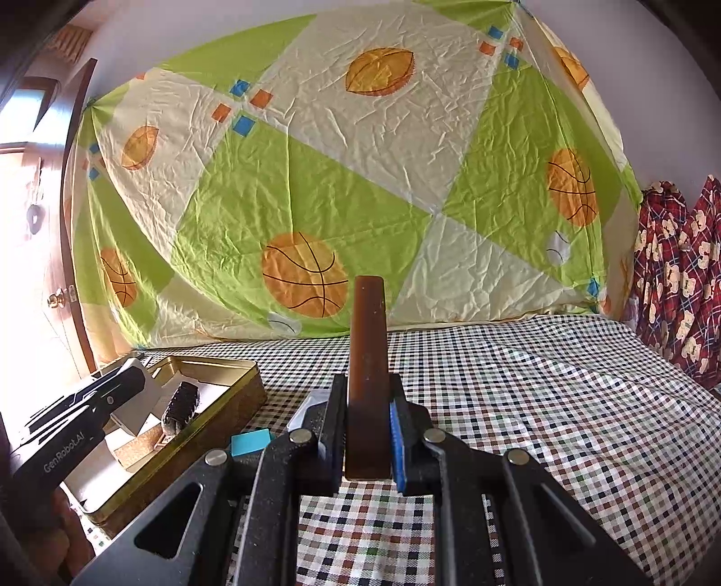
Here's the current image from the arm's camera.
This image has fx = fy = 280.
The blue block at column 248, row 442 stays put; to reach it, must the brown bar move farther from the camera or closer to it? farther
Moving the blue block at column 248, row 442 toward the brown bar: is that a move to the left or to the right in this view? right
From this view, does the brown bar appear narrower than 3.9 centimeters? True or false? true
